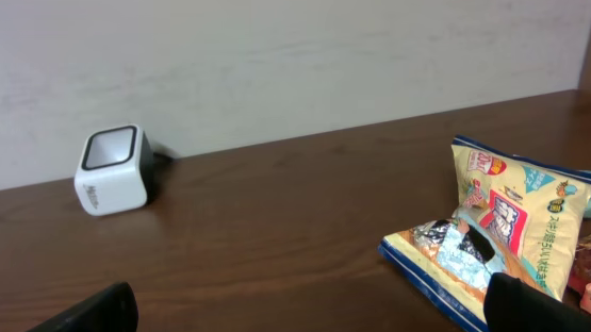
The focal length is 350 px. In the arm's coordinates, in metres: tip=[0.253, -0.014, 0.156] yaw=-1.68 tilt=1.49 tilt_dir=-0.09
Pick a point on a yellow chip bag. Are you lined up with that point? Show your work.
Yellow chip bag: pixel (520, 202)
Where the gripper would land if lowered straight down: below the picture
Offset right in the picture ≈ 0.182 m
Offset up in the picture ≈ 0.205 m
Picture right, in the arm's axes = (cos(yaw), sin(yaw)) = (cos(-1.68), sin(-1.68)) = (-0.109, -0.994)
Picture up, in the arm's axes = (-sin(yaw), cos(yaw)) = (0.994, -0.109)
Move = offset right * picture right + offset up * picture up = 0.182 * (-0.109, -0.994) + 0.205 * (0.994, -0.109) = (0.184, -0.203) m
Goal = tip + move = (0.253, -0.014) + (0.184, -0.203) = (0.437, -0.217) m
Length of the move = sqrt(0.184^2 + (-0.203)^2) = 0.274 m
Lined up (within 0.02 m)? 0.274 >= 0.02, so no
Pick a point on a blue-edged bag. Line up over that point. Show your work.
Blue-edged bag: pixel (446, 260)
Where the gripper would land if lowered straight down: below the picture
Offset right in the picture ≈ 0.087 m
Offset up in the picture ≈ 0.126 m
Picture right, in the arm's axes = (cos(yaw), sin(yaw)) = (cos(-1.68), sin(-1.68)) = (-0.109, -0.994)
Picture up, in the arm's axes = (-sin(yaw), cos(yaw)) = (0.994, -0.109)
Move = offset right * picture right + offset up * picture up = 0.087 * (-0.109, -0.994) + 0.126 * (0.994, -0.109) = (0.116, -0.100) m
Goal = tip + move = (0.253, -0.014) + (0.116, -0.100) = (0.369, -0.114) m
Length of the move = sqrt(0.116^2 + (-0.100)^2) = 0.153 m
Already lined up (within 0.02 m)? 0.153 >= 0.02, so no
